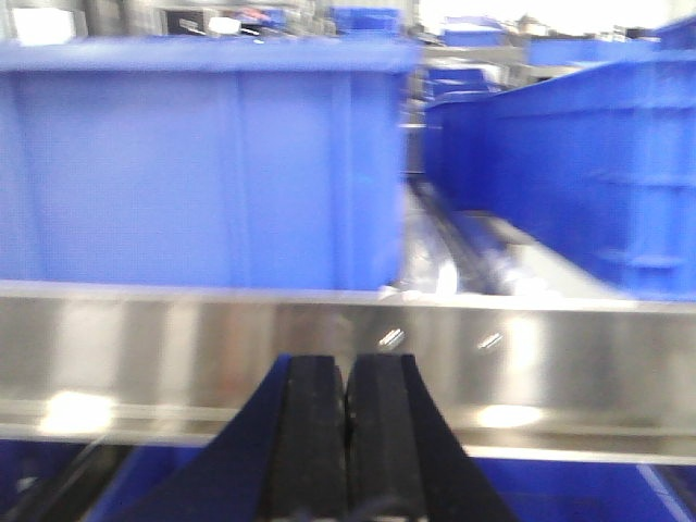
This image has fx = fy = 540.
- depth to the polished steel shelf rail seen at x=163, y=359: 0.319m
- depth at point x=46, y=176: 0.320m
- measured depth of point x=670, y=265: 0.353m
